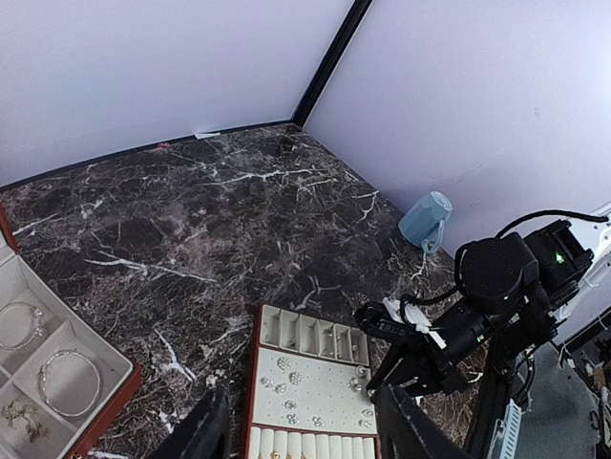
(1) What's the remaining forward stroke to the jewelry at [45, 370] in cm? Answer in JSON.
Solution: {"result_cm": 9.0}
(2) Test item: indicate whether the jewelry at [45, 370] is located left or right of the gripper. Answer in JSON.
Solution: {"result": "left"}
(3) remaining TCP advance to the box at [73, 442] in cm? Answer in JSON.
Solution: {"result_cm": 2.6}
